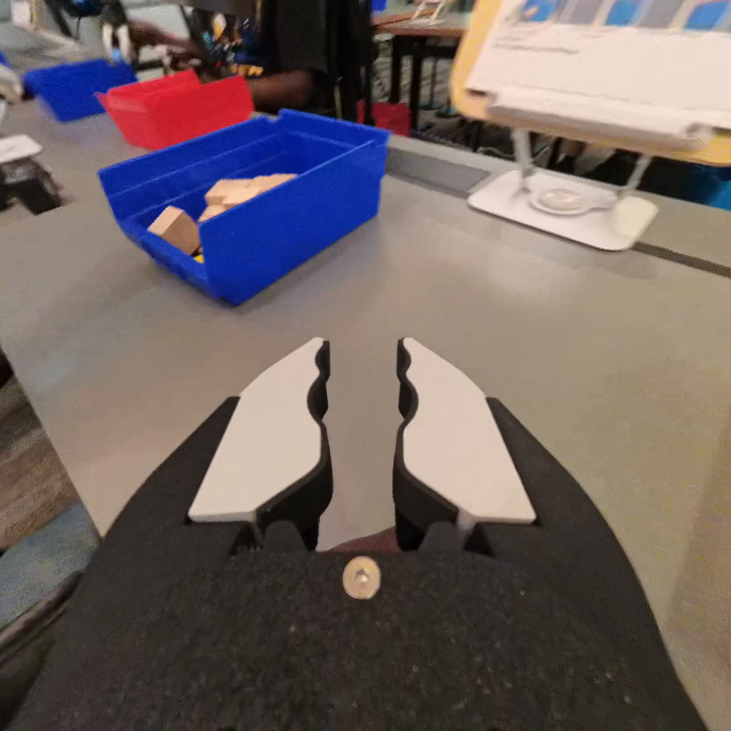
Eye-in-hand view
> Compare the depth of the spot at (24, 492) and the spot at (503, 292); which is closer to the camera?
the spot at (503, 292)
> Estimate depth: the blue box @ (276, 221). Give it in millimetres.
324 millimetres
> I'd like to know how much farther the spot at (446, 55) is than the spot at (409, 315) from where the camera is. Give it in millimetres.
1661 millimetres
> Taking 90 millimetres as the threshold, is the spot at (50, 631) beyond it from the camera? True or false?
true
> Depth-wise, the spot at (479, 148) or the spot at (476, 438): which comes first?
the spot at (476, 438)
